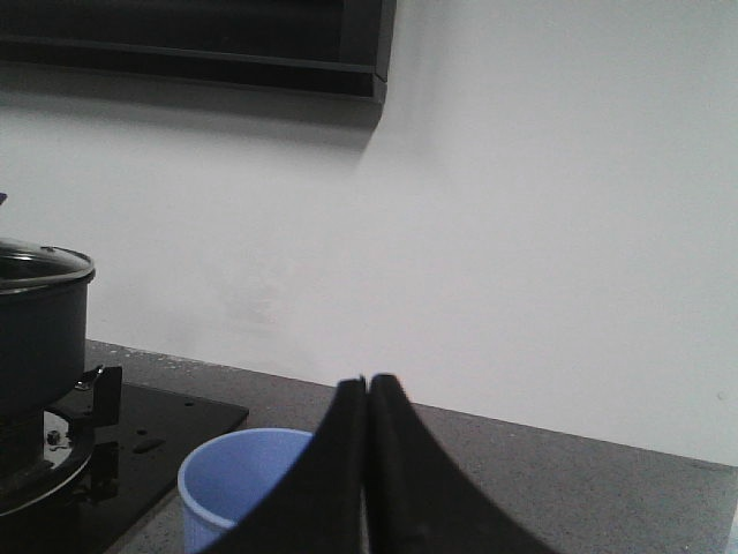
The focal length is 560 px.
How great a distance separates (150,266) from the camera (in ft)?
2.088

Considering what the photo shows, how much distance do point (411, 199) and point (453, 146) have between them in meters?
0.065

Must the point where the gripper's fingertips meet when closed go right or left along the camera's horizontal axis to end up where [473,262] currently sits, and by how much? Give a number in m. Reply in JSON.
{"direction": "right", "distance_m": 0.098}

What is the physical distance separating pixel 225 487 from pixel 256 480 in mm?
17

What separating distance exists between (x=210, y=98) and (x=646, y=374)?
0.512 m

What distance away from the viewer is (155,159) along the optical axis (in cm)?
61.5

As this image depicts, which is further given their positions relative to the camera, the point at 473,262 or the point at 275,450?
the point at 473,262

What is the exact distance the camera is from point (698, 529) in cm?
43.8

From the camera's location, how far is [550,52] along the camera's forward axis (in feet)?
1.677

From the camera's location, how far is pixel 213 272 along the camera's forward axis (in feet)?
2.037

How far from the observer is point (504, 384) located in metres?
0.569

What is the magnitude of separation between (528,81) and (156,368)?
1.546ft

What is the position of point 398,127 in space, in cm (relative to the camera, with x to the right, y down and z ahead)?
(2.4, -13.4, 55.3)

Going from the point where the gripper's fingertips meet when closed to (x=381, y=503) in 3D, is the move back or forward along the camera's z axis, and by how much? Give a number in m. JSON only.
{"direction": "back", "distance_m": 0.036}

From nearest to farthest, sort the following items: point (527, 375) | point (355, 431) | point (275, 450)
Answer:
point (355, 431)
point (275, 450)
point (527, 375)

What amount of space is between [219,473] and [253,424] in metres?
0.245

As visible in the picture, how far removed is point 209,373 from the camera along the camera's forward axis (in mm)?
607

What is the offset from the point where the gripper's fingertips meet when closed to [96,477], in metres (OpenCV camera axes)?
(-0.196, 0.117, 0.284)

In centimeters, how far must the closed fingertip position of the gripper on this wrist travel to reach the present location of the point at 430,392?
48.4

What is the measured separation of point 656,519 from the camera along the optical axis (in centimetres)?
44.3

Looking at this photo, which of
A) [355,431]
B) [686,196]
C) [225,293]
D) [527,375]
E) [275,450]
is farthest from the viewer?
[225,293]

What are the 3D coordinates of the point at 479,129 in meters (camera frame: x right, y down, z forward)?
(0.100, -0.128, 0.536)

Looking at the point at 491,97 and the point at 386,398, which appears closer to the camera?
the point at 386,398

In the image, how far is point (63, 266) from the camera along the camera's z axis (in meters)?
0.412

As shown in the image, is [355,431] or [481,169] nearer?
[355,431]

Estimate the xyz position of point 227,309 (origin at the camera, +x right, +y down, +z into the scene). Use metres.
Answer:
(-0.161, 0.050, 0.625)

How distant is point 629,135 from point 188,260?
0.461 meters
